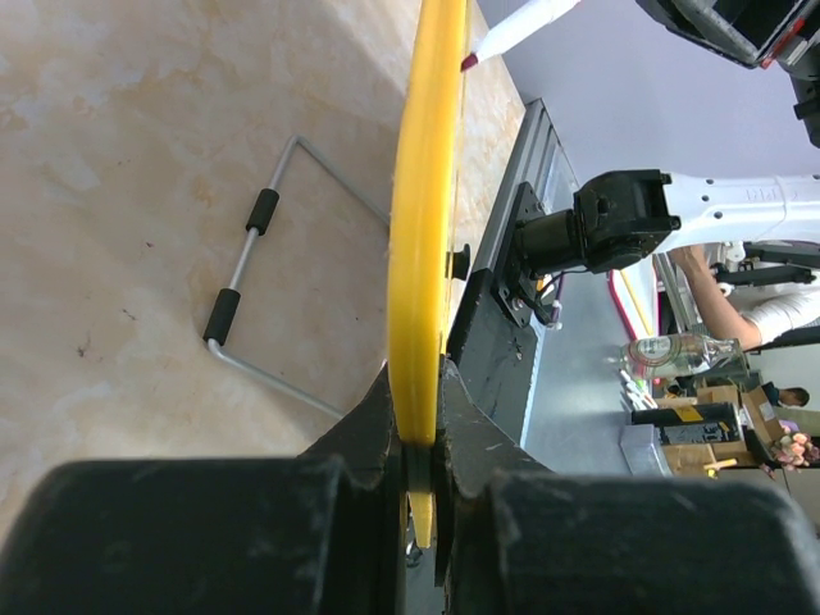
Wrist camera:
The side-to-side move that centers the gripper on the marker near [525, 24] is 3.3 cm to the right.
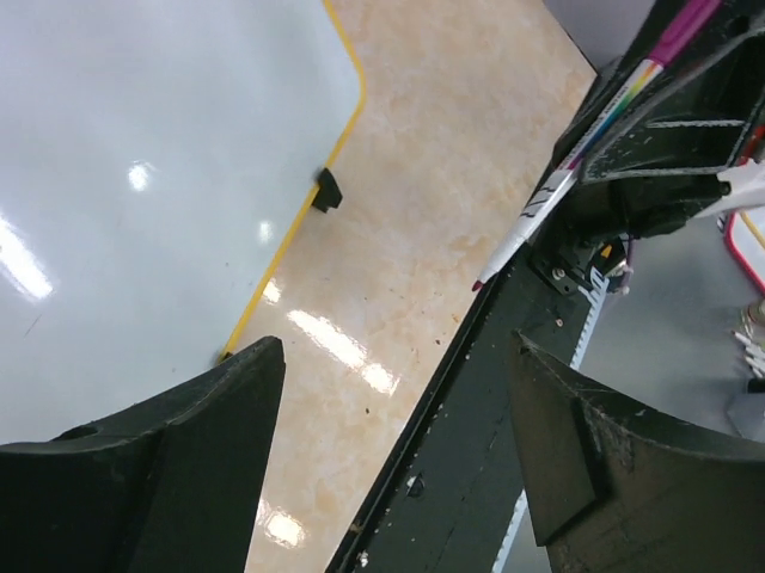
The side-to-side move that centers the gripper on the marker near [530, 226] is 6.5 cm to the right.
